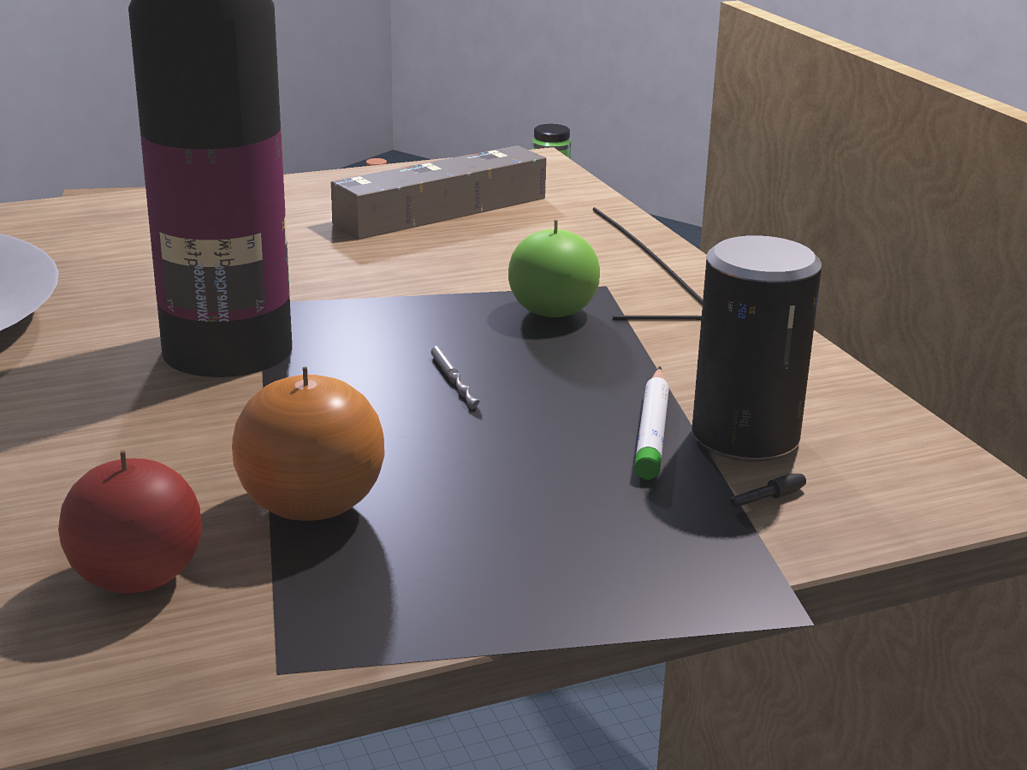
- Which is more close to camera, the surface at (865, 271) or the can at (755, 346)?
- the can at (755, 346)
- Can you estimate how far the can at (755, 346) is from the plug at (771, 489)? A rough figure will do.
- 82 mm
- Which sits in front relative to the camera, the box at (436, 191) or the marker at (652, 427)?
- the marker
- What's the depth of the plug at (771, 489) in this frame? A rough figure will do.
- 813 mm
